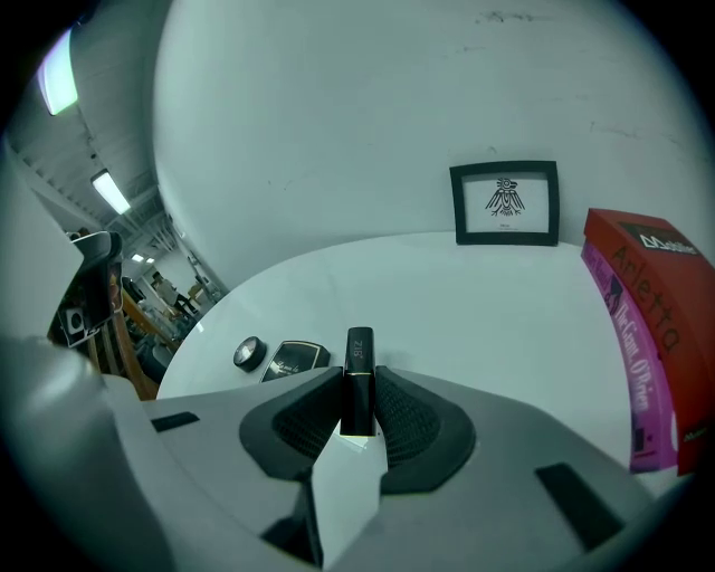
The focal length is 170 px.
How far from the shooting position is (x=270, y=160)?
1.134 ft

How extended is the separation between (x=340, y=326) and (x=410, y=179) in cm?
25.4

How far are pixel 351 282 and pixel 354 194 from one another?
0.607ft

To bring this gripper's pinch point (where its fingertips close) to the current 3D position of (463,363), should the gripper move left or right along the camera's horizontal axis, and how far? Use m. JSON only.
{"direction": "right", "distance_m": 0.093}

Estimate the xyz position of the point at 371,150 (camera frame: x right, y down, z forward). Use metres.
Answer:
(0.023, -0.228, 0.239)

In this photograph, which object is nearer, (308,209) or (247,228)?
(308,209)

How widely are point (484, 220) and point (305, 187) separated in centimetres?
37.3

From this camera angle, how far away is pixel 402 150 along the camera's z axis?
0.715 ft

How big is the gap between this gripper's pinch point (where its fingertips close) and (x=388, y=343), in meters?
0.07

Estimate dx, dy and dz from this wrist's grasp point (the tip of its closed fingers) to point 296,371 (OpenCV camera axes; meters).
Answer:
(-0.052, 0.030, 0.040)

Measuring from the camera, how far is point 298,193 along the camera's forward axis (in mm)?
383

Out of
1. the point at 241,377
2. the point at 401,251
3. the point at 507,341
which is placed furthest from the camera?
the point at 401,251

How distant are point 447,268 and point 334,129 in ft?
1.00

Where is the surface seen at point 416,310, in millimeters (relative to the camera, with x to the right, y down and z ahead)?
(64, 27, 178)

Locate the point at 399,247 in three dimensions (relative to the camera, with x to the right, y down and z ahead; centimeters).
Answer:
(7.4, -6.8, 29.2)

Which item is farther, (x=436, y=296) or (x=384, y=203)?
(x=384, y=203)

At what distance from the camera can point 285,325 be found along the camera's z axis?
0.24 m

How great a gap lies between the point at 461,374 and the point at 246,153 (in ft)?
2.16

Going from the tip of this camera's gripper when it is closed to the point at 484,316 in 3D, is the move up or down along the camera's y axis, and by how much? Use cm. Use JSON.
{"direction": "up", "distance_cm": 2.3}

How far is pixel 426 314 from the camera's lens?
0.554 ft

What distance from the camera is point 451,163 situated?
0.20m

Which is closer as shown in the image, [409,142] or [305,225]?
[409,142]

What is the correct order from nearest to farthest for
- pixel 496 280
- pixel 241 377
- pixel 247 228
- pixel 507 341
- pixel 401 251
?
1. pixel 507 341
2. pixel 496 280
3. pixel 241 377
4. pixel 401 251
5. pixel 247 228

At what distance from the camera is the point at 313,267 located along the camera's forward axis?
0.36 metres

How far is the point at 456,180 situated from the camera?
19.7cm

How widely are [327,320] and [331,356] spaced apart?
57 mm

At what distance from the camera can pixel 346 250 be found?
1.185 ft
